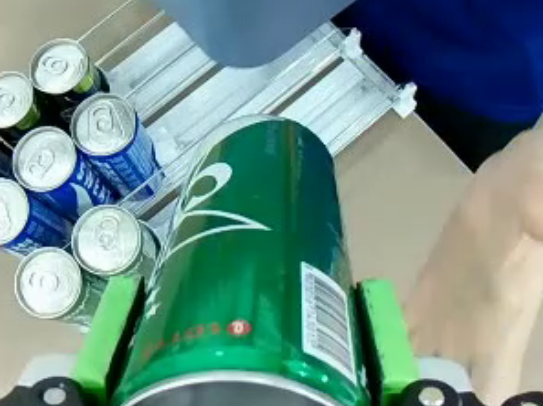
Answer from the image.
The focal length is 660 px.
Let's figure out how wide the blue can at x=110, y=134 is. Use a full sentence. The real width of the blue can at x=110, y=134 is roughly 4.8 centimetres.
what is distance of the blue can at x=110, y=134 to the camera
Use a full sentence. Looking through the camera, the blue can at x=110, y=134 is about 49.5 centimetres away.
